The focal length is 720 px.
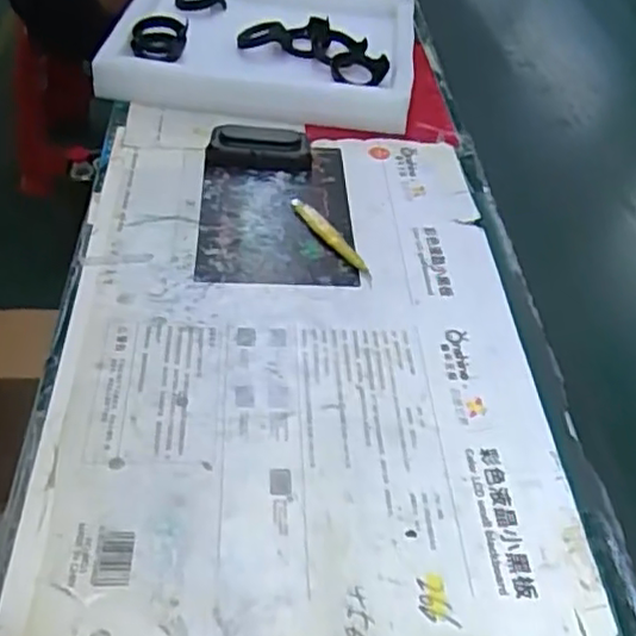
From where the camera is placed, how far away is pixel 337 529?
0.47 meters

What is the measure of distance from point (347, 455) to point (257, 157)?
0.35 m

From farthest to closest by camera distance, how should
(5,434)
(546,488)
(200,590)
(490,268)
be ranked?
1. (5,434)
2. (490,268)
3. (546,488)
4. (200,590)

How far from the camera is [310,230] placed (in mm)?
683

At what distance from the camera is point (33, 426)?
1.680 feet

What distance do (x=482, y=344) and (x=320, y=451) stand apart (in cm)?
17.6

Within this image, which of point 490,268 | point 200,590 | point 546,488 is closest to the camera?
point 200,590

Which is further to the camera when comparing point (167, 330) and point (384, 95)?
point (384, 95)

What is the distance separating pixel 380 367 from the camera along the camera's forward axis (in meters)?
0.57

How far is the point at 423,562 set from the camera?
1.530 feet

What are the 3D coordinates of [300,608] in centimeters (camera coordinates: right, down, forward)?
(-1.0, 17.3, 43.7)

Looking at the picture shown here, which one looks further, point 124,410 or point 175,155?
point 175,155

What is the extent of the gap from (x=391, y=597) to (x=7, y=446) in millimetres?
904

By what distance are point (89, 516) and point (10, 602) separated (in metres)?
0.07

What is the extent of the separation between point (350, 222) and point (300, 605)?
0.37 metres

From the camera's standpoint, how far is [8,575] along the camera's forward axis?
17.13 inches

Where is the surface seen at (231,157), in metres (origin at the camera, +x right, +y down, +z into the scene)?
(-0.090, -0.166, 0.742)

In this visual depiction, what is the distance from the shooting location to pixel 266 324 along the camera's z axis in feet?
1.96

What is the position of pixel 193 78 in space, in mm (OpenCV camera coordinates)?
(-140, -270, 798)

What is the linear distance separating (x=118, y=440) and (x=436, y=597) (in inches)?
9.29

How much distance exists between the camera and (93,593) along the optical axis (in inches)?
17.05

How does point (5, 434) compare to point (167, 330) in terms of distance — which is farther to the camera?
point (5, 434)

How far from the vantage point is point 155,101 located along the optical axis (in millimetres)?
817
